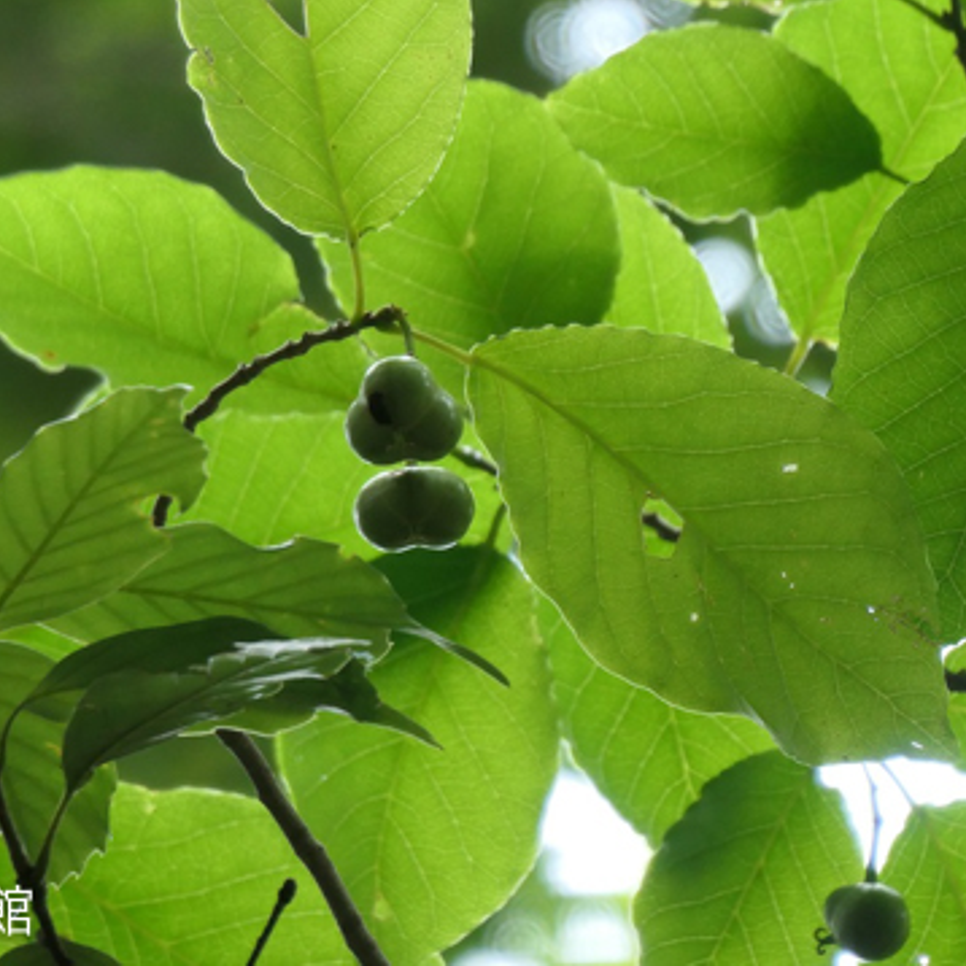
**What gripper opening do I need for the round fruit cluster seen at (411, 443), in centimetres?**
Roughly 1.0 centimetres.

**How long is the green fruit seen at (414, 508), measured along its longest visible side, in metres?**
I'd guess 0.013 metres.

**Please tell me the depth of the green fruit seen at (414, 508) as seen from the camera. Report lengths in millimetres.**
About 268 millimetres.

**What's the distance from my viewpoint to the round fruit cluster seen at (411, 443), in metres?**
The camera is 0.263 metres from the round fruit cluster seen at (411, 443).

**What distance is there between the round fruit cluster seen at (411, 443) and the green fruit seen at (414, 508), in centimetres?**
About 0.9 centimetres apart.

